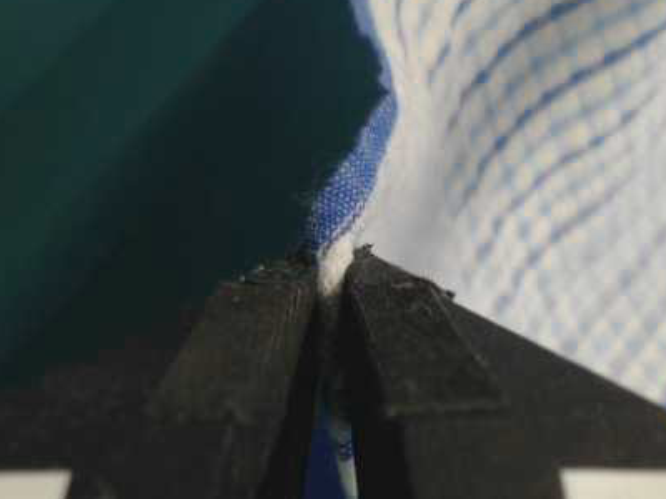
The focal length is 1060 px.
Give me the depth of pixel column 378, row 270. [m] Number only. 0.147
please estimate depth for pixel column 613, row 488
[m] Number only. 0.086
Hey, which is nearer the camera, pixel column 253, row 285 or pixel column 35, row 421? pixel column 35, row 421
Which one's further back, pixel column 120, row 426 or pixel column 280, row 286? pixel column 280, row 286
I'm checking: pixel column 228, row 401 further than 0.052 m from the camera? (yes/no) yes
dist pixel column 613, row 488 to pixel column 280, row 286? [m] Number only. 0.058
How far is pixel column 253, row 285 away from pixel column 120, row 426? [m] Number only. 0.048
